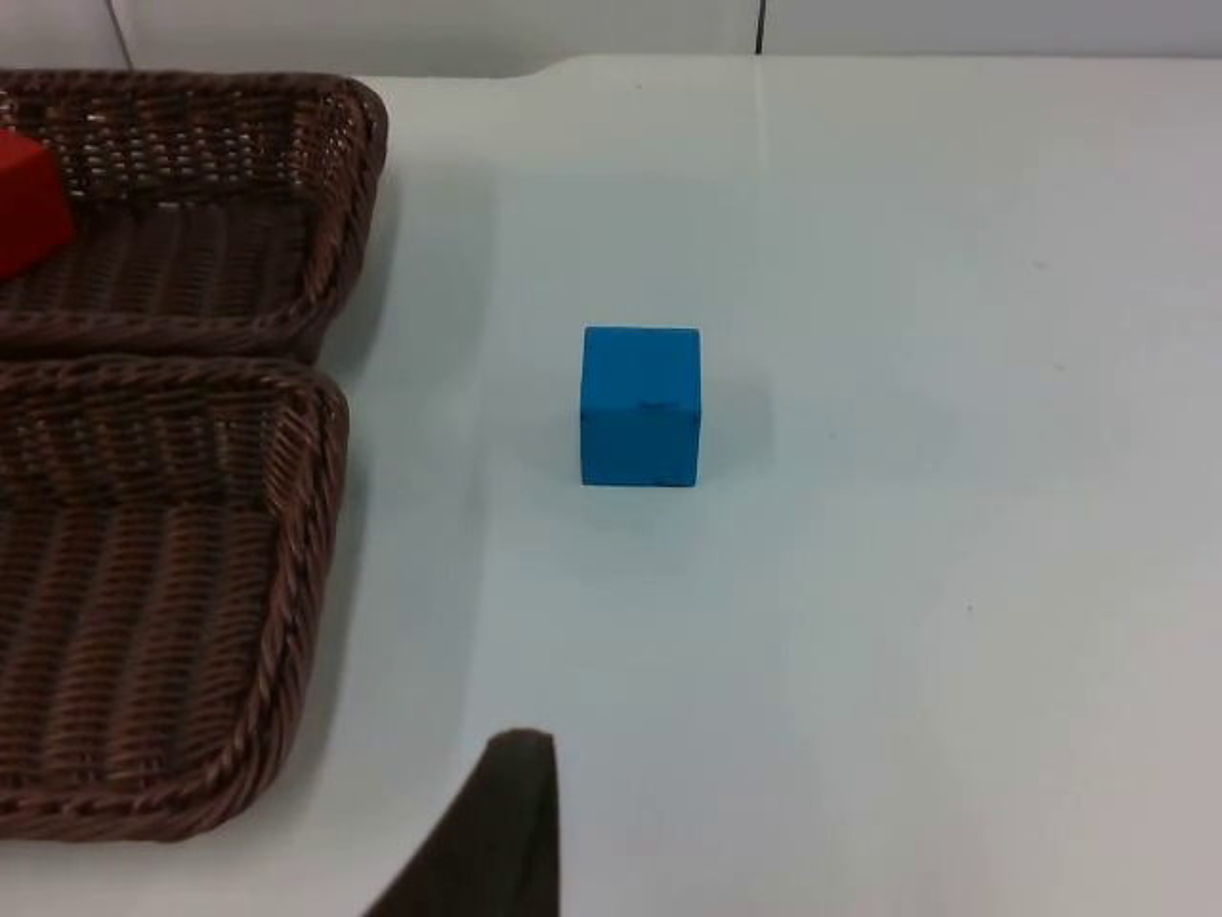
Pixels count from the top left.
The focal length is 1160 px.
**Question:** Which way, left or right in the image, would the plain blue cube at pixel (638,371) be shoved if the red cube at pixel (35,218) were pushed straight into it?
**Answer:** right

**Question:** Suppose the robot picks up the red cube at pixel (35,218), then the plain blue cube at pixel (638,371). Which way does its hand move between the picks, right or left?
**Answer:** right

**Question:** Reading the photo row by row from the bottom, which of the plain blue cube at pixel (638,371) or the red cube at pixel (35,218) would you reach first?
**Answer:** the plain blue cube

